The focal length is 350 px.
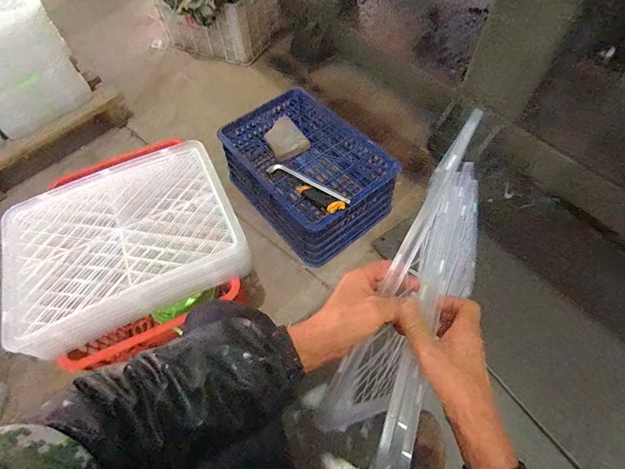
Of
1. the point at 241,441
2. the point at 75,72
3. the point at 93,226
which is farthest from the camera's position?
the point at 75,72

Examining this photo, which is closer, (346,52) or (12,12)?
(12,12)

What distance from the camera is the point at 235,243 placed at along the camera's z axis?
62.6 cm

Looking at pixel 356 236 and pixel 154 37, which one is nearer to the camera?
pixel 356 236

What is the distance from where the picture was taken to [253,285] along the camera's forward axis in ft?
3.21

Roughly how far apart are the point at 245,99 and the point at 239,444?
1334 mm

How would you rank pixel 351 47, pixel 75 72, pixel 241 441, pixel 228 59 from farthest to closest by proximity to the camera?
pixel 228 59 > pixel 351 47 > pixel 75 72 > pixel 241 441

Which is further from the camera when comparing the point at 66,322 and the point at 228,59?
the point at 228,59

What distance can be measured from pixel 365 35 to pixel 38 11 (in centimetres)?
104.8

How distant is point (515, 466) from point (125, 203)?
71.0 centimetres

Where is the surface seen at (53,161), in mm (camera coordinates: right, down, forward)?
(-939, -265, 1197)

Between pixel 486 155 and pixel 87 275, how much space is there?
41.21 inches

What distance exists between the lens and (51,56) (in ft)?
3.47

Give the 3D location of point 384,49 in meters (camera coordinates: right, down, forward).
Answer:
(0.258, -0.668, 1.239)

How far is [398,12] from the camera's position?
1243 millimetres

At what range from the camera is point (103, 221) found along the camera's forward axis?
662 mm

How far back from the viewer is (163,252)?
0.63 meters

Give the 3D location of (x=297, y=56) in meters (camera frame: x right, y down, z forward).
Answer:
(-0.064, -0.743, 1.416)

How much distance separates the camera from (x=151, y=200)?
0.69m

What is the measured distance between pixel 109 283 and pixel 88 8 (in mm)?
1798

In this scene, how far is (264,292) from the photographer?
98.4 centimetres

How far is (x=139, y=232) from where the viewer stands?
64.3cm

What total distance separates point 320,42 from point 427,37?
0.43m
